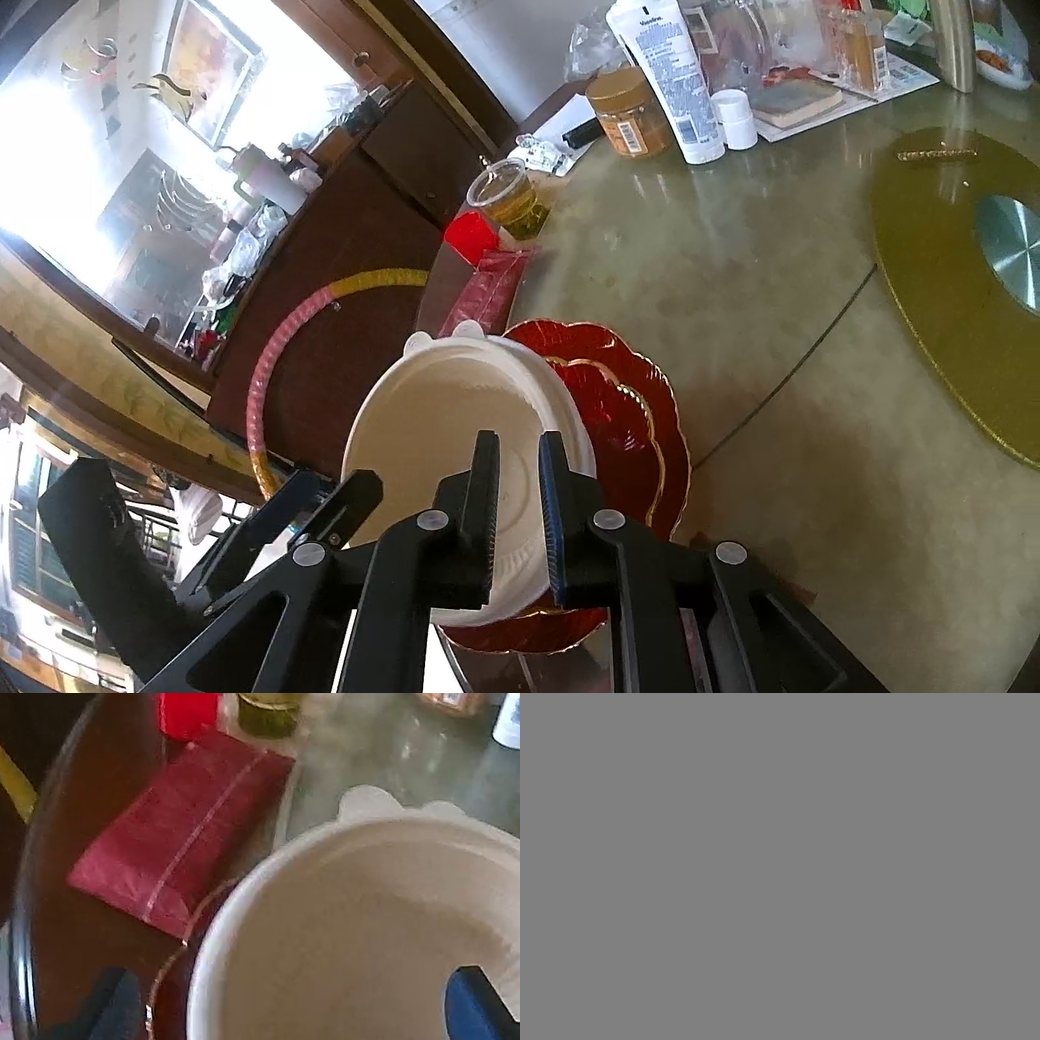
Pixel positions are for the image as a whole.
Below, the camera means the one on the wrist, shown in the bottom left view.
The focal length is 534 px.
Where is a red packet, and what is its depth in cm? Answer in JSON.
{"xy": [186, 826], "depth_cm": 33.1}
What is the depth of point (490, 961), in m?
0.191
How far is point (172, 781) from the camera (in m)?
0.358
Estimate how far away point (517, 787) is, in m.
0.425
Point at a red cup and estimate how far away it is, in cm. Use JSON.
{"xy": [188, 696], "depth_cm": 40.9}
